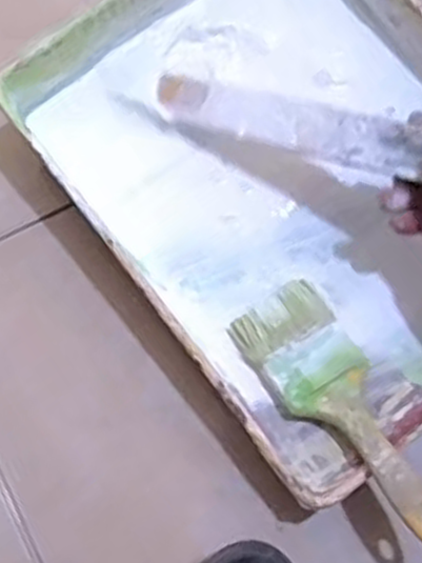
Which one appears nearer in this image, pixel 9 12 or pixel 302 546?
pixel 302 546

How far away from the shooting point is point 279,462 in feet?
1.79

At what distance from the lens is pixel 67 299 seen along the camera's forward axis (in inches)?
24.49

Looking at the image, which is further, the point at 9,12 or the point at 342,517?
the point at 9,12

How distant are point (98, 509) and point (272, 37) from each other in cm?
37.2

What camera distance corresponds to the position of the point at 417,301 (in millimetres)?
587

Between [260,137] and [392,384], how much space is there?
19.0 centimetres

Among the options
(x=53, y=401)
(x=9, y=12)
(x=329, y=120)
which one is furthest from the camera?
(x=9, y=12)

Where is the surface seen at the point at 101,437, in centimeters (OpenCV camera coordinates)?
(-7.9, 11.3, 60.6)

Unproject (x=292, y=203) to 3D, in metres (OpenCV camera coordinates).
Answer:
(0.058, -0.055, 0.606)

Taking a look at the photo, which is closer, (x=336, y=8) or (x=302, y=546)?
(x=302, y=546)

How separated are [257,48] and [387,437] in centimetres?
30.2

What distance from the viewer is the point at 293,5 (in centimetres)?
64.7

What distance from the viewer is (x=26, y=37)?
2.227 feet

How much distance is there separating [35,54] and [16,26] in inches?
4.83

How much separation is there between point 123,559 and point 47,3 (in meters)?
0.43

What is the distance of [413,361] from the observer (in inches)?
22.63

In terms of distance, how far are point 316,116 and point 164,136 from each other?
12.4 centimetres

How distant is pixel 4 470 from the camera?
0.60 meters

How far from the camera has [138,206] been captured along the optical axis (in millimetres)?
608

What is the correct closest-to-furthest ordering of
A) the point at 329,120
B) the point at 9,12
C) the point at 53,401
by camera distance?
the point at 329,120, the point at 53,401, the point at 9,12

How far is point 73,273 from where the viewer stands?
62.4 cm

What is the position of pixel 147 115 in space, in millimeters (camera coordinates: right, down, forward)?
(-46, -122, 624)
